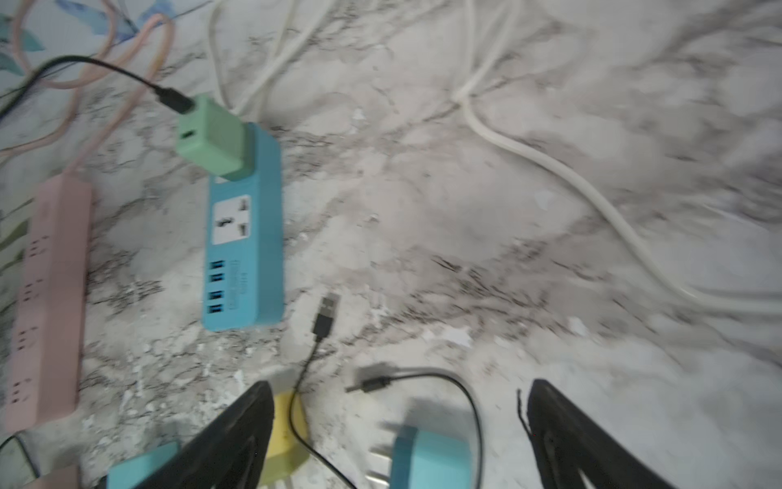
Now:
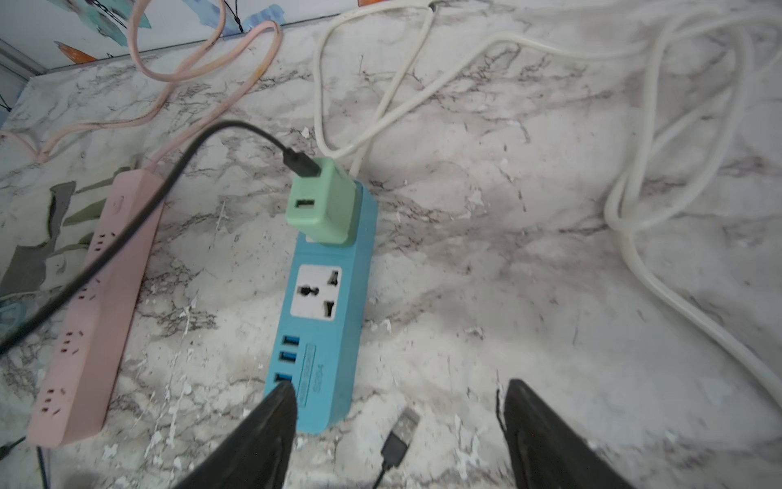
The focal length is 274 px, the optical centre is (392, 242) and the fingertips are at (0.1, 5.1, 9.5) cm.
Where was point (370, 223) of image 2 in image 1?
[272, 158]
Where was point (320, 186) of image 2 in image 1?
[198, 117]
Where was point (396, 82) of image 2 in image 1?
[278, 38]
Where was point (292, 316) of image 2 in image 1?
[214, 245]
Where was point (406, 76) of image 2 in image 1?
[287, 31]
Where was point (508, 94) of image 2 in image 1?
[372, 24]
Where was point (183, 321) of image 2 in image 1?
[131, 295]
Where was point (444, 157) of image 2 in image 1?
[328, 90]
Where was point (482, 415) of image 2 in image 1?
[386, 277]
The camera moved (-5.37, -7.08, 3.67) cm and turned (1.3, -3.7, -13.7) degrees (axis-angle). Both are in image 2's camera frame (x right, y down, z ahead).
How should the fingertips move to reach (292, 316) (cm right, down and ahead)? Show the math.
In image 1: (214, 245)
Lens distortion: small
Without the rotation = (214, 245) rotated by (-1.3, 3.7, 13.7) degrees = (242, 212)
Parallax in y = 212 - 316 = -104 px
Pixels from centre = 212 - 242 = -30 px
Depth = (focal length × move down - pixels from centre × move ahead) / parallax = (274 × (-7.08) - (-30) × 3.67) / (-104) = (-1939.92 - (-110.1)) / (-104) = -1829.82 / (-104) = 17.6 cm
Right of the camera ≈ -6.4 cm
Down from the camera ≈ 4.4 cm
Offset = (right, down, depth) - fingertips = (-6.4, 4.4, 17.6) - (0.1, 5.1, 9.5) = (-6.5, -0.7, 8.1) cm
Between the fingers? no
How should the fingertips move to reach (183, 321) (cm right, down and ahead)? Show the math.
In image 1: (131, 295)
Lens distortion: small
Without the rotation = (131, 295) rotated by (-1.3, 3.7, 13.7) degrees = (157, 240)
Parallax in y = 240 - 321 = -81 px
Pixels from centre = 240 - 242 = -2 px
Depth = (focal length × move down - pixels from centre × move ahead) / parallax = (274 × (-7.08) - (-2) × 3.67) / (-81) = (-1939.92 - (-7.34)) / (-81) = -1932.58 / (-81) = 23.9 cm
Right of the camera ≈ -18.4 cm
Down from the camera ≈ 6.4 cm
Offset = (right, down, depth) - fingertips = (-18.4, 6.4, 23.9) - (0.1, 5.1, 9.5) = (-18.5, 1.3, 14.4) cm
Between the fingers? no
